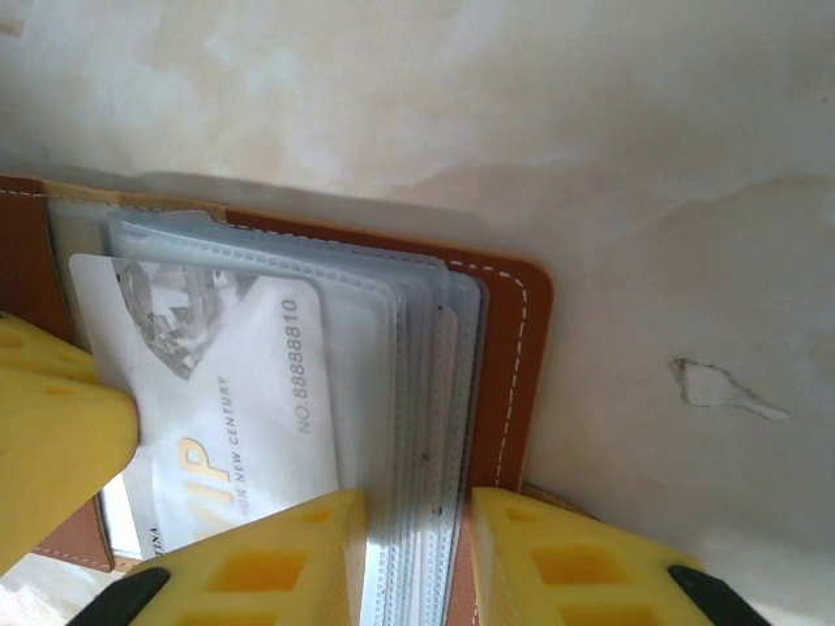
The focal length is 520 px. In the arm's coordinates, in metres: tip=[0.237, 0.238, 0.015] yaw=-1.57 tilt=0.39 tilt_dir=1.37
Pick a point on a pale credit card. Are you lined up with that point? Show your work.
Pale credit card: at (215, 351)
Spot straight below the gripper: (421, 512)
Gap right in the picture ≈ -0.036 m
Gap up in the picture ≈ 0.029 m
Picture right, in the arm's axes = (cos(yaw), sin(yaw)) = (cos(-1.57), sin(-1.57)) = (0.001, -1.000)
Picture up, in the arm's axes = (-sin(yaw), cos(yaw)) = (1.000, 0.001)
Move = gap right * picture right + gap up * picture up = -0.036 * (0.001, -1.000) + 0.029 * (1.000, 0.001) = (0.029, 0.036) m
New position = tip + move = (0.237, 0.238) + (0.029, 0.036) = (0.266, 0.274) m
Distance to move = sqrt(0.029^2 + 0.036^2) = 0.046 m
Lined up (within 0.02 m)? 0.046 >= 0.02, so no
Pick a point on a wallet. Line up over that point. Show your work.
Wallet: at (35, 286)
Spot straight below the gripper: (421, 512)
Gap right in the picture ≈ -0.088 m
Gap up in the picture ≈ 0.034 m
Picture right, in the arm's axes = (cos(yaw), sin(yaw)) = (cos(-1.57), sin(-1.57)) = (0.001, -1.000)
Picture up, in the arm's axes = (-sin(yaw), cos(yaw)) = (1.000, 0.001)
Move = gap right * picture right + gap up * picture up = -0.088 * (0.001, -1.000) + 0.034 * (1.000, 0.001) = (0.034, 0.088) m
New position = tip + move = (0.237, 0.238) + (0.034, 0.088) = (0.271, 0.326) m
Distance to move = sqrt(0.034^2 + 0.088^2) = 0.094 m
Lined up already (within 0.02 m)? 0.094 >= 0.02, so no
